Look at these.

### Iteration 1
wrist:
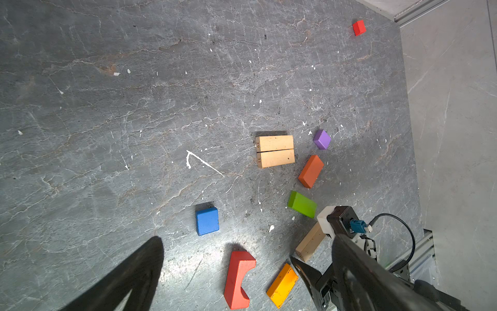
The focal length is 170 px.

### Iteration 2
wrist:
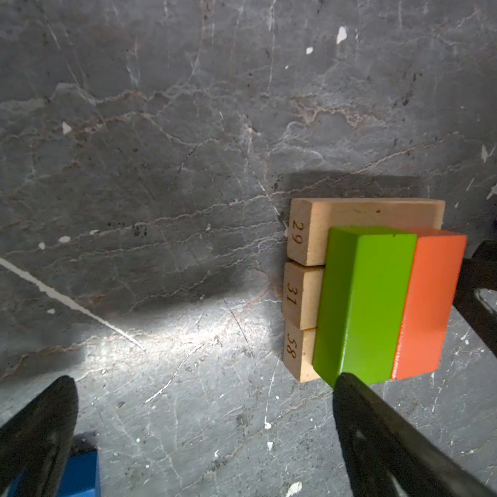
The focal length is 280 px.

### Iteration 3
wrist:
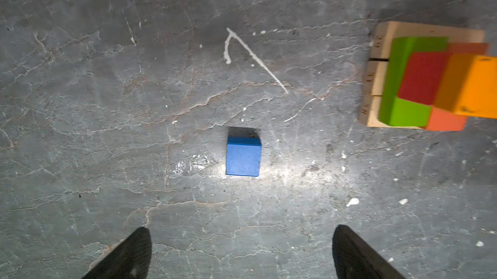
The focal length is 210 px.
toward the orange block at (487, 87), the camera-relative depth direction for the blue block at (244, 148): closer
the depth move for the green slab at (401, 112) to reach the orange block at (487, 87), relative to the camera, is closer
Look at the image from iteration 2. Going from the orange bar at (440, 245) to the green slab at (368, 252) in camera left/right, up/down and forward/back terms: 4 centimeters to the left, 0 centimeters down and 1 centimeter back.
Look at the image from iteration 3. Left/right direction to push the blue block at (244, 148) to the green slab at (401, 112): right.
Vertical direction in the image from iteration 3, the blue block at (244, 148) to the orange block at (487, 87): up.
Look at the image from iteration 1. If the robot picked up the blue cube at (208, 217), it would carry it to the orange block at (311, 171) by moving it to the right in the frame.
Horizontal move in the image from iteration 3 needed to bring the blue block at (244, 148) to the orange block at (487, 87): right.
